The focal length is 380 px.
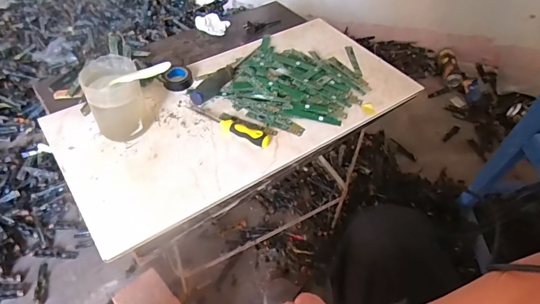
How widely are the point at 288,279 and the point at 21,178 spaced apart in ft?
2.421

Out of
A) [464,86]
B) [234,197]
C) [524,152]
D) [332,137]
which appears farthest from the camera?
[464,86]

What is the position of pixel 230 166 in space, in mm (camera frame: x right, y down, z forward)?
(-58, 20, 553)

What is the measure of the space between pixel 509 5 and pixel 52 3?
5.314ft

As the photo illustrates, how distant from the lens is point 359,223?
466 millimetres

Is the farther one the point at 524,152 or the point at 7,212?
the point at 7,212

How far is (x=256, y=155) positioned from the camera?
0.568 m

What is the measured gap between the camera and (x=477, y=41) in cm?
125.9

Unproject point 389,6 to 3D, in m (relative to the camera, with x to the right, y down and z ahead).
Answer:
(0.407, -0.495, 1.311)

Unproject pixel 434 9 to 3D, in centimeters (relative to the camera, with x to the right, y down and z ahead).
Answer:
(56.0, -48.4, 130.3)

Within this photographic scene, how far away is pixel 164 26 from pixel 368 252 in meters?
1.233

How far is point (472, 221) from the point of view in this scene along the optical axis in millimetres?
829

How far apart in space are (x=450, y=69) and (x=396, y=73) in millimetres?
659

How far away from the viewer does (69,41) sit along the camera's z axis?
1363 mm

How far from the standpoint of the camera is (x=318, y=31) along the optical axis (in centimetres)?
79.3

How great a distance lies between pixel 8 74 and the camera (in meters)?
1.246

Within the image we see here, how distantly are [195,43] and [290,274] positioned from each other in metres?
0.553

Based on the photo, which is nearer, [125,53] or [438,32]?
[125,53]

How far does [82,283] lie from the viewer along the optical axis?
86.8 centimetres

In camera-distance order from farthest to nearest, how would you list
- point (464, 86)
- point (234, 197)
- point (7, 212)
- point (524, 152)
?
point (464, 86) > point (7, 212) > point (524, 152) > point (234, 197)

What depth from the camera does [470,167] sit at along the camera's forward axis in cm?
107.6

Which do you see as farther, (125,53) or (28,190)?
(28,190)

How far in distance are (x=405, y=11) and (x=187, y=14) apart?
2.591ft
